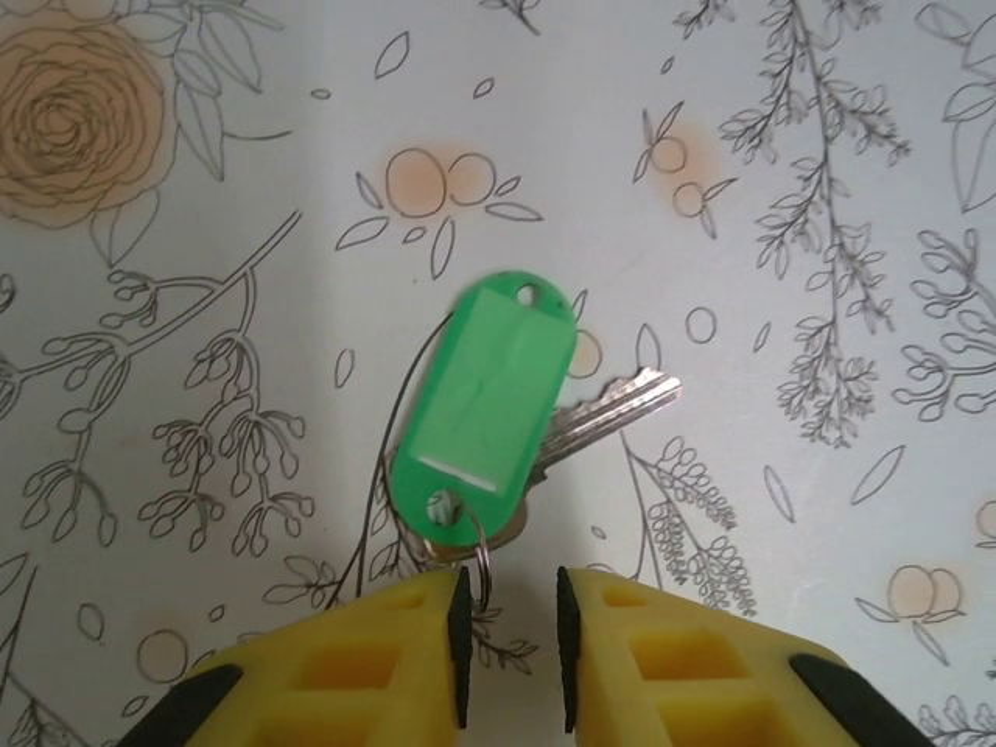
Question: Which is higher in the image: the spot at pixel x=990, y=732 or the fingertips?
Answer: The fingertips.

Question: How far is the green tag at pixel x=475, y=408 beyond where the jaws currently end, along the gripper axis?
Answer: 2 cm forward.

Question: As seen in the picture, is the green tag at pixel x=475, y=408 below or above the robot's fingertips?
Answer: Above.

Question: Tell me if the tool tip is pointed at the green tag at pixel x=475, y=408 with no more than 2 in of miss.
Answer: yep

